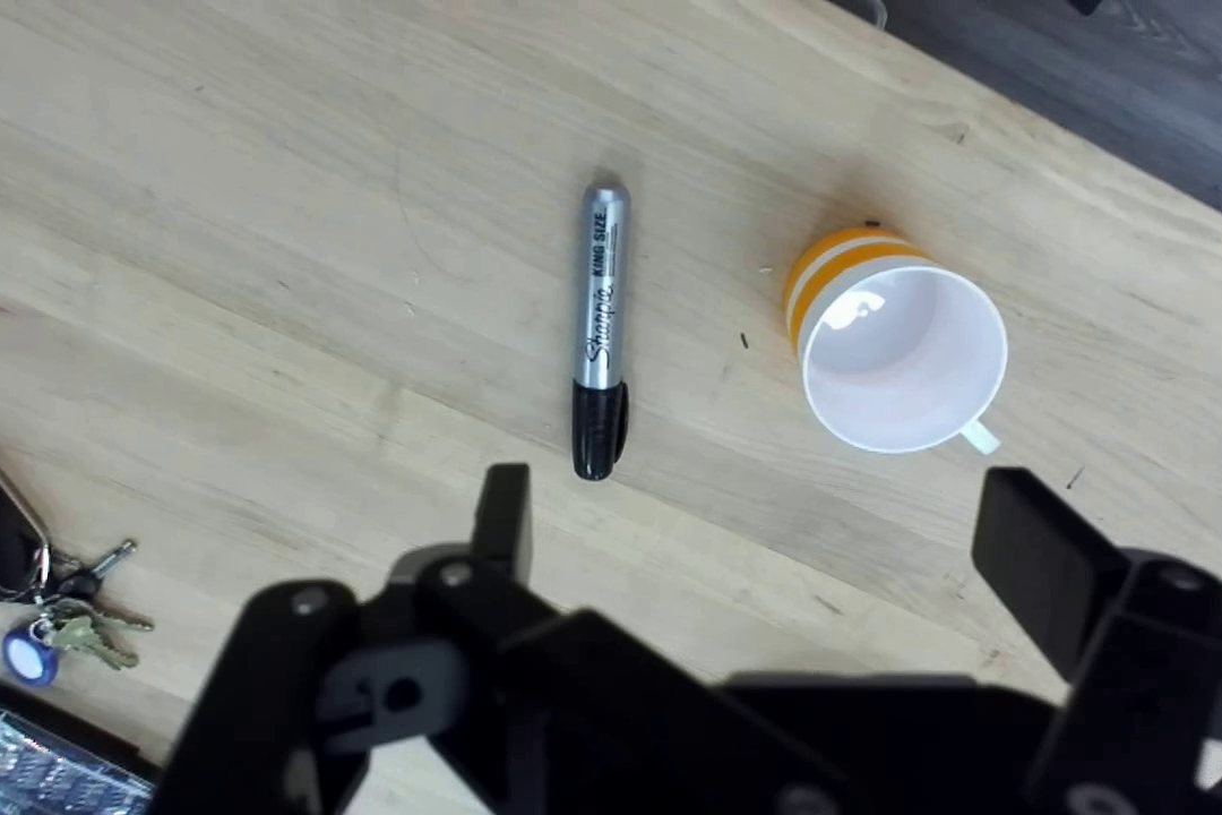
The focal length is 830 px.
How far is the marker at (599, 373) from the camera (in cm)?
38.9
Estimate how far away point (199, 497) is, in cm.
44.5
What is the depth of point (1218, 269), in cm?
36.2
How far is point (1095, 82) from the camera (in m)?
1.101
